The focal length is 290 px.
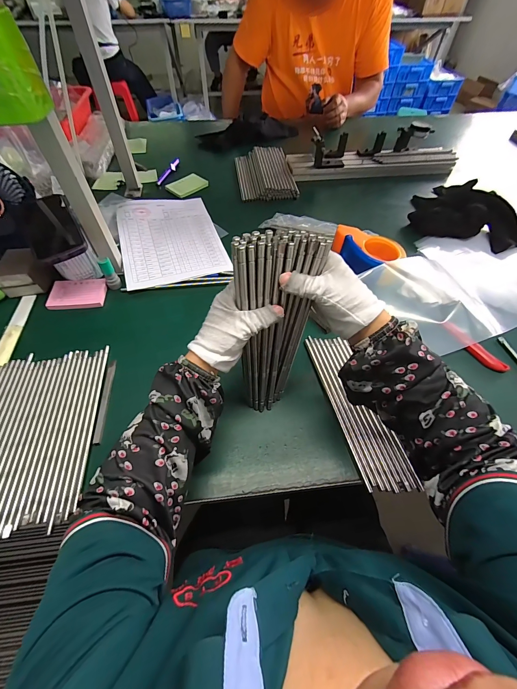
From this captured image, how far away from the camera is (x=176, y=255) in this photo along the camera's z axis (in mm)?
620

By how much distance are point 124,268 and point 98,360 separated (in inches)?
8.19

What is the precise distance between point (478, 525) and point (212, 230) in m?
0.664

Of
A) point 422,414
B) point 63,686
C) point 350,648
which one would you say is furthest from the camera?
point 422,414

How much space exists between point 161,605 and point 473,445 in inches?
11.49

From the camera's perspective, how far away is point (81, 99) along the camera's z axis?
2.871 ft

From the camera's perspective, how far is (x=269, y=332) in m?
0.355

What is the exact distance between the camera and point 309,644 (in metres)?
0.181

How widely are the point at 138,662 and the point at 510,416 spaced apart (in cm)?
55.7

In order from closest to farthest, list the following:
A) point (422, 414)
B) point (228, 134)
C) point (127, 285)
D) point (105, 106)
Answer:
point (422, 414) < point (127, 285) < point (105, 106) < point (228, 134)

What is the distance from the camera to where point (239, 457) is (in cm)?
39.6

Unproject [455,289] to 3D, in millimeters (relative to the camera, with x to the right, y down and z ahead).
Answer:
(370, -104, 549)

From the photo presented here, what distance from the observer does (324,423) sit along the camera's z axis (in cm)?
42.6

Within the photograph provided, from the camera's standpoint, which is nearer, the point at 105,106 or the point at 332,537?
the point at 332,537

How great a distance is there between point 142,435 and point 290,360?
20.3cm

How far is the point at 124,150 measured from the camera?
0.689 meters

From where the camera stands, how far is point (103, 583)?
206 millimetres

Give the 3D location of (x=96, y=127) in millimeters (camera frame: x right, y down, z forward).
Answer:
(-485, -649, 876)

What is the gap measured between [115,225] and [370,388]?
0.628 meters

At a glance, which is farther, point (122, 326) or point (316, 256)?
point (122, 326)

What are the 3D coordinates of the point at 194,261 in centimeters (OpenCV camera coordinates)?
(-13.3, -17.2, 60.8)

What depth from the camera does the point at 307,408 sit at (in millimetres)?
440

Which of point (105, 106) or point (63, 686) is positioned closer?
point (63, 686)
